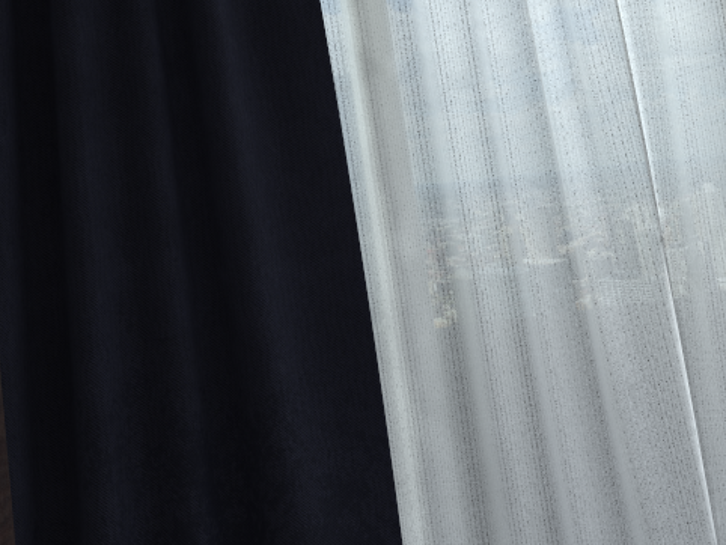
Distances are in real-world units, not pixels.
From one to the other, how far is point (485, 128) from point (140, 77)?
2.19 ft

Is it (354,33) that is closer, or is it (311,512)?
(311,512)

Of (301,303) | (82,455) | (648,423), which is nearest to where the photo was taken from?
(82,455)

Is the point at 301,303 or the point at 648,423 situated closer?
the point at 301,303

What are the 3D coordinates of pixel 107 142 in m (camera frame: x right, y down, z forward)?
(-0.46, -0.23, 2.38)

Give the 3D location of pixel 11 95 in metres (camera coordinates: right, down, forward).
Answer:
(-0.63, -0.32, 2.35)

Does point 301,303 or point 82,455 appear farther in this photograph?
point 301,303

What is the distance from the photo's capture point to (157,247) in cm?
235

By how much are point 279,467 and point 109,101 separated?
72 cm

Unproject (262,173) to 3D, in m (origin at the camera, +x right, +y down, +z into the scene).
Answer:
(-0.18, -0.18, 2.42)

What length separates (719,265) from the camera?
105 inches

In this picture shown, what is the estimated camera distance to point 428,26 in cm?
262

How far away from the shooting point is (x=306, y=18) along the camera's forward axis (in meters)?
2.47

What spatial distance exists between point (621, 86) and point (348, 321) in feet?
2.39

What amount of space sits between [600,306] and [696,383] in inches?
8.9

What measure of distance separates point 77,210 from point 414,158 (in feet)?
2.11

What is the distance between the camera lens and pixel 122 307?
2.35 m

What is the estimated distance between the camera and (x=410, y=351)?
2543mm

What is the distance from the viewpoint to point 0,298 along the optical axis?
2264 mm

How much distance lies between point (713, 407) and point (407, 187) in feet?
2.34

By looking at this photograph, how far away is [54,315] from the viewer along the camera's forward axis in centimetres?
237

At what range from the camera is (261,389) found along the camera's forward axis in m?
2.35

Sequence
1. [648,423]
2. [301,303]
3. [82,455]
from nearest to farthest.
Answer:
[82,455], [301,303], [648,423]
